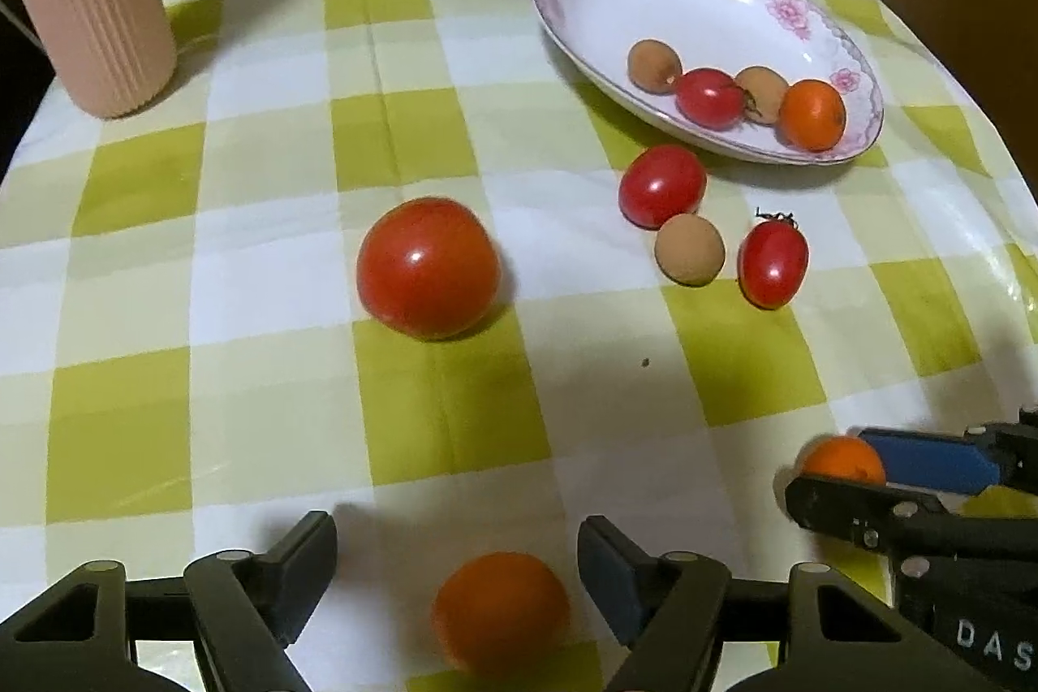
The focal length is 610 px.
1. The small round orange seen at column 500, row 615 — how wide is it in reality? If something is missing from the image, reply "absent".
3.6 centimetres
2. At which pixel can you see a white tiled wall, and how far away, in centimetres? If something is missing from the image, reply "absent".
absent
